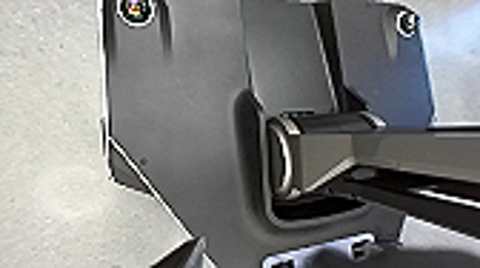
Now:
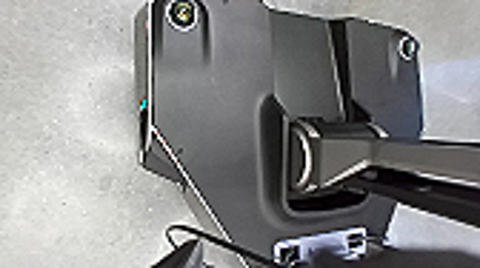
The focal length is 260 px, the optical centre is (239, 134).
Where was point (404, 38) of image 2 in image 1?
[401, 13]
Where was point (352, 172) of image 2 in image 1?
[337, 172]
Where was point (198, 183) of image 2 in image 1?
[166, 197]
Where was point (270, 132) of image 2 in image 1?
[247, 132]
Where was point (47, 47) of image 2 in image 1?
[17, 62]
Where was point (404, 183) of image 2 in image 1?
[403, 182]
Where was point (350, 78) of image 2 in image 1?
[340, 63]
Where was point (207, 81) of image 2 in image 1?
[170, 80]
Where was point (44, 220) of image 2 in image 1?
[29, 245]
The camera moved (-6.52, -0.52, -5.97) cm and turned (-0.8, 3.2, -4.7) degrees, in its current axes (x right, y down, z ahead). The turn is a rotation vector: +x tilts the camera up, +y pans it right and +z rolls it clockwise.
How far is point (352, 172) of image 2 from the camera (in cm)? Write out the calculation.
Same point in image 1: (337, 172)
Lens distortion: small
Corrected for the turn = (337, 172) rotated by (0.8, -3.2, 4.7) degrees = (317, 175)
Parallax in x = 317 − 352 = -35 px
Pixels from centre = 317 − 239 = 78 px
Depth = (focal length × move right − pixels from centre × move ahead) / parallax = (260 × (-6.52) − 78 × (-5.97)) / (-35) = (-1695.2 − (-465.66)) / (-35) = -1229.54 / (-35) = 35.1 cm
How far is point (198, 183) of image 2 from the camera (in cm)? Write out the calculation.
Same point in image 1: (166, 197)
Lens distortion: small
Corrected for the turn = (166, 197) rotated by (0.8, -3.2, 4.7) degrees = (145, 187)
Parallax in x = 145 − 198 = -53 px
Pixels from centre = 145 − 239 = -94 px
Depth = (focal length × move right − pixels from centre × move ahead) / parallax = (260 × (-6.52) − (-94) × (-5.97)) / (-53) = (-1695.2 − 561.18) / (-53) = -2256.38 / (-53) = 42.6 cm
